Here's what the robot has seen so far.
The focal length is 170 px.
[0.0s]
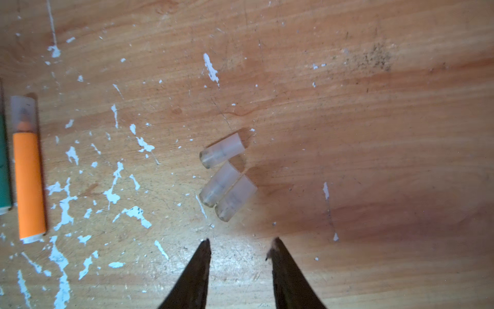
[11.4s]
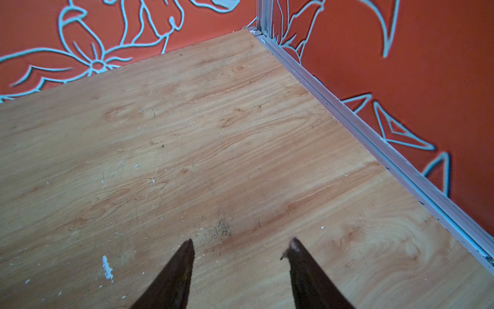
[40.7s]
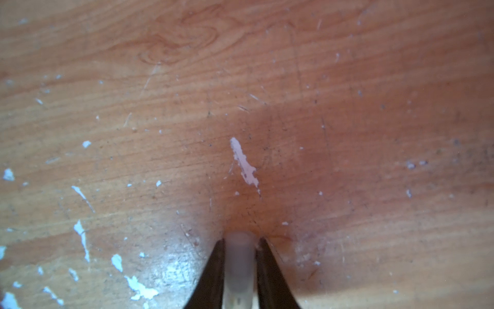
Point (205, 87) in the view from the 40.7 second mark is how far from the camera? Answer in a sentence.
From where the picture was taken, point (205, 87) in the view from the 40.7 second mark is about 9.7 centimeters away.

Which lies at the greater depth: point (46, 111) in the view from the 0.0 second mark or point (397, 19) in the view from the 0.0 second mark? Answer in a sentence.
Depth comparison of point (46, 111) in the view from the 0.0 second mark and point (397, 19) in the view from the 0.0 second mark: the farther is point (46, 111) in the view from the 0.0 second mark.

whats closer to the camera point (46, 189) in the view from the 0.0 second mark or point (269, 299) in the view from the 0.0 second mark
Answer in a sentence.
From the camera's viewpoint, the closer of point (46, 189) in the view from the 0.0 second mark and point (269, 299) in the view from the 0.0 second mark is point (269, 299) in the view from the 0.0 second mark.

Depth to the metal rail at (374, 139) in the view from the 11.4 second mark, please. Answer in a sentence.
The metal rail at (374, 139) in the view from the 11.4 second mark sits 32.3 centimeters from the camera.

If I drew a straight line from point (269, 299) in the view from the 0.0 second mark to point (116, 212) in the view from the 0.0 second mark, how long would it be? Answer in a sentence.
Between point (269, 299) in the view from the 0.0 second mark and point (116, 212) in the view from the 0.0 second mark, the distance is 15.2 centimeters.

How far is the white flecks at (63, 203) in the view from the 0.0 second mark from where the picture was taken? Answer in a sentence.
Relative to the camera, the white flecks at (63, 203) in the view from the 0.0 second mark sits at a depth of 17.1 centimeters.

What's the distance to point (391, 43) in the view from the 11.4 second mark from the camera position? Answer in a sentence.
The picture puts point (391, 43) in the view from the 11.4 second mark at a depth of 25.9 centimeters.

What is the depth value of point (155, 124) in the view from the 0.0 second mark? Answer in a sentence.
Seen from the camera, point (155, 124) in the view from the 0.0 second mark lies at a depth of 16.2 centimeters.

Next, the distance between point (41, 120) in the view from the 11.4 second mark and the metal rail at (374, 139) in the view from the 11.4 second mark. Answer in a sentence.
In the real scene, point (41, 120) in the view from the 11.4 second mark and the metal rail at (374, 139) in the view from the 11.4 second mark are separated by 64.7 centimeters, point to point.

